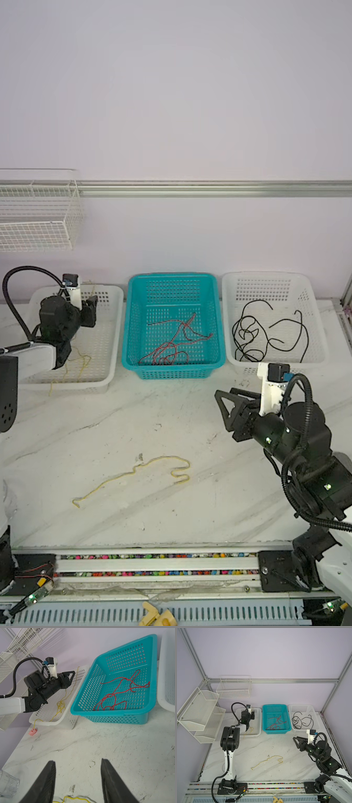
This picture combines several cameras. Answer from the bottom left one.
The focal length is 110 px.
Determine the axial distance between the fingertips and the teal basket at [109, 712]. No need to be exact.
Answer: 19 cm
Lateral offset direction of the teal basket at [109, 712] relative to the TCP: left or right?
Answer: right
